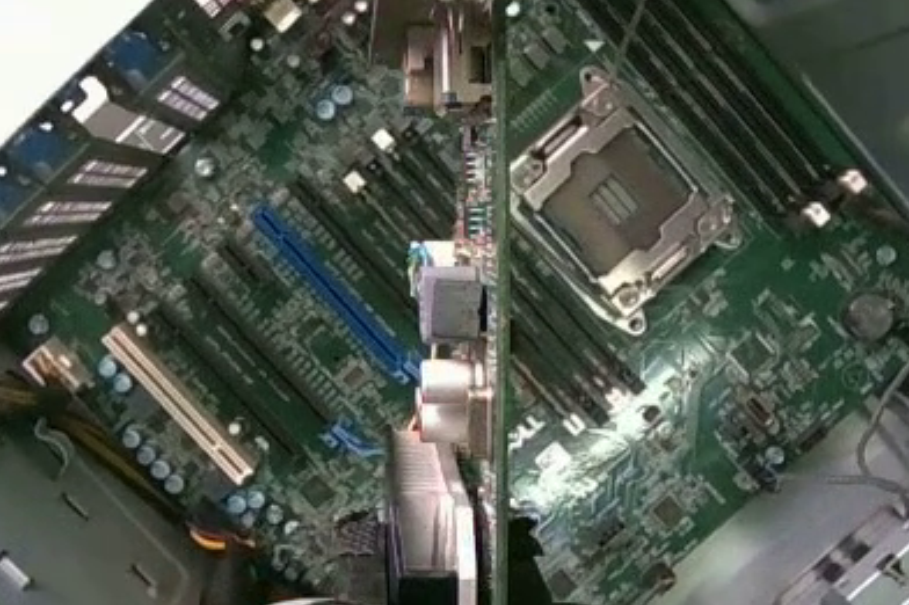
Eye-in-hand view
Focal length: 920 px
width of the CPU socket in scene - 8.2 cm
the motherboard at pixel column 701, row 321–the CPU socket at pixel column 613, row 193 distance - 6.9 cm
